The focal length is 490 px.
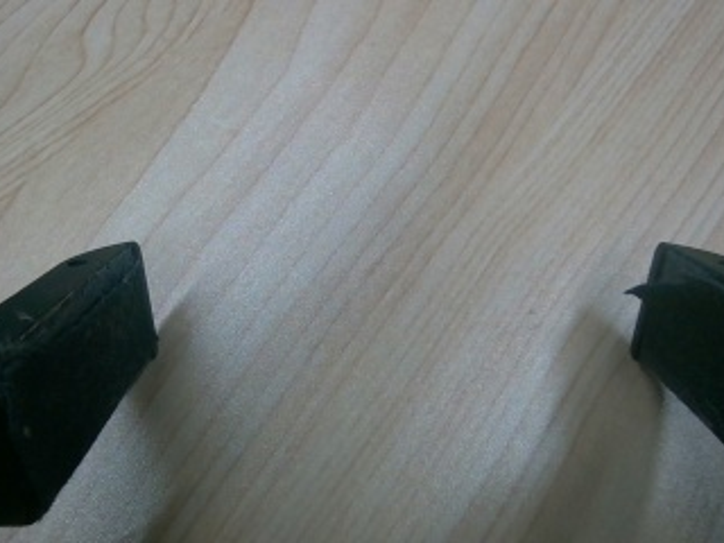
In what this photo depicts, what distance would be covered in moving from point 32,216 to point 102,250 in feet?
0.135

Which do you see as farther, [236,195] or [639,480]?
[236,195]

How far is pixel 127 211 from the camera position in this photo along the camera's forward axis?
10.7 cm

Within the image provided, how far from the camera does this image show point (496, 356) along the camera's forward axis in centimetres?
9.5

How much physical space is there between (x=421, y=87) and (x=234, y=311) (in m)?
0.070

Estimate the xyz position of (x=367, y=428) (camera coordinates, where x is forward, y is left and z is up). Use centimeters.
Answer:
(9.0, -0.1, -2.9)

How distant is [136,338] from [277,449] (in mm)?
31

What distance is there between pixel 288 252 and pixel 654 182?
0.273ft

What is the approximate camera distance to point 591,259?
0.338 feet

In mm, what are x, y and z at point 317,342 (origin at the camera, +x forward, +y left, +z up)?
(96, 9, -14)

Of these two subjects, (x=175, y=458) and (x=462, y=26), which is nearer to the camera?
(x=175, y=458)

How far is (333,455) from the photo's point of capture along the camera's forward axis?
0.288 feet

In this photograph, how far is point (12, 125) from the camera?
115 mm

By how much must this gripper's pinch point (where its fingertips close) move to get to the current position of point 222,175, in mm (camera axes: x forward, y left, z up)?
(2, 36, 17)

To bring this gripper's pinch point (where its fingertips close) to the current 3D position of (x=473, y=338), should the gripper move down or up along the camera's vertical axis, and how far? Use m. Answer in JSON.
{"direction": "down", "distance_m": 0.018}

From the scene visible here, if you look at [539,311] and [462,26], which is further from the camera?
[462,26]

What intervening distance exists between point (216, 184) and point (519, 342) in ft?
0.238

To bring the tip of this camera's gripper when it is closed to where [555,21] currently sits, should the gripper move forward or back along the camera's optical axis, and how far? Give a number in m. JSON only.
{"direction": "forward", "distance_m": 0.021}

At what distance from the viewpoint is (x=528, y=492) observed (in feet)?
0.282

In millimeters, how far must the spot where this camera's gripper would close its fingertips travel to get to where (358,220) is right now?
8

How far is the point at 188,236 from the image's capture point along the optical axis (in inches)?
4.11

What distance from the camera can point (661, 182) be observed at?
0.362 feet

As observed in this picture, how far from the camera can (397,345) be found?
96 millimetres

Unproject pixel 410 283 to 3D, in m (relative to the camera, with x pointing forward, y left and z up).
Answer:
(0.101, -0.010, -0.003)

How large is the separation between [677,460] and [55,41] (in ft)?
0.554
